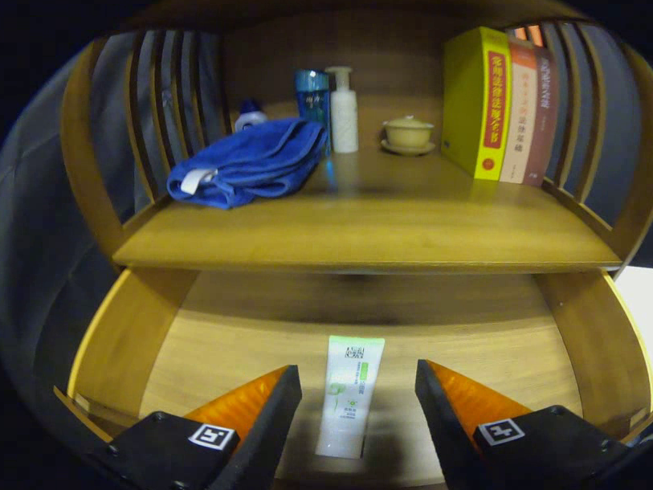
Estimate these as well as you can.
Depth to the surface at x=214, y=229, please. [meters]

roughly 0.242 m

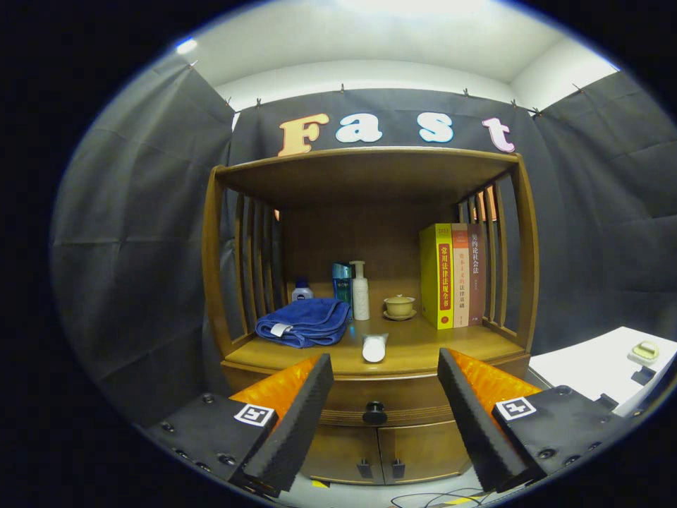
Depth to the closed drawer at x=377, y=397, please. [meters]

roughly 0.298 m

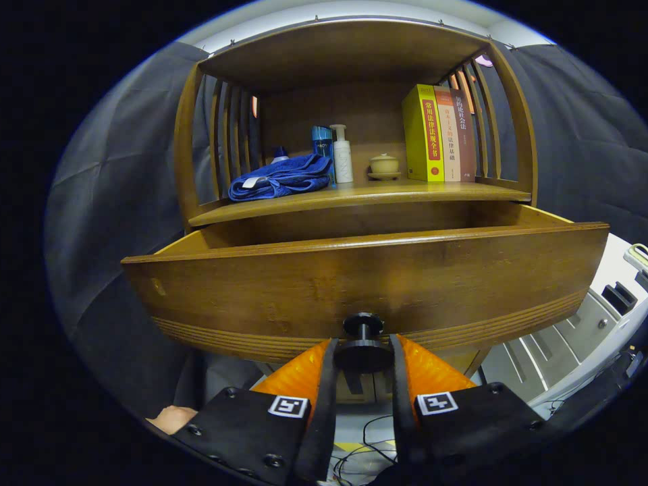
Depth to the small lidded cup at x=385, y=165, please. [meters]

roughly 0.494 m

